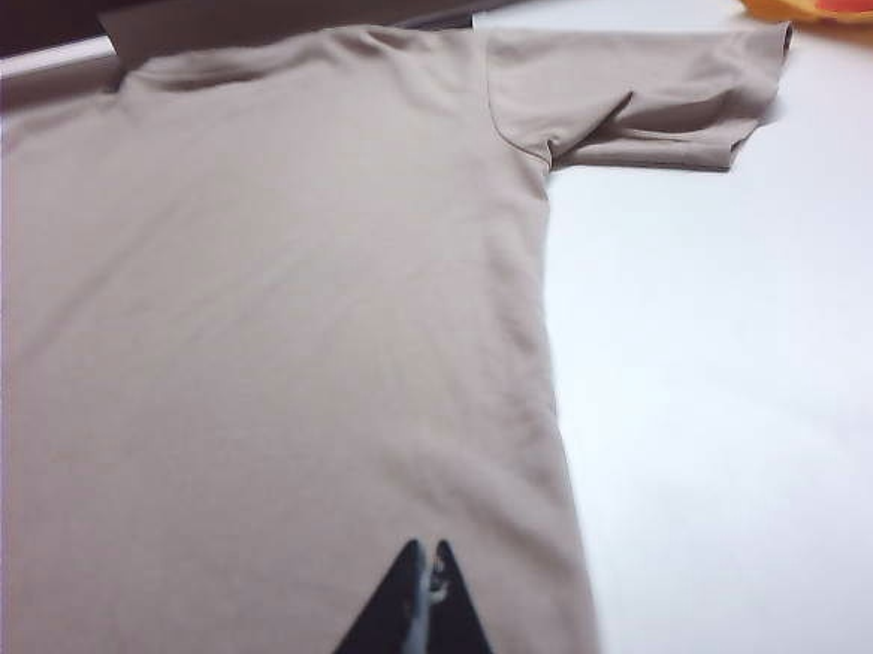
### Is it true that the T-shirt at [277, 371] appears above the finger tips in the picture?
yes

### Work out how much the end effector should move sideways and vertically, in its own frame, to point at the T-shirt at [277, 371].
left: 10.9 centimeters, down: 14.6 centimeters

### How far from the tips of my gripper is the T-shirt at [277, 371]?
roughly 29.1 centimeters

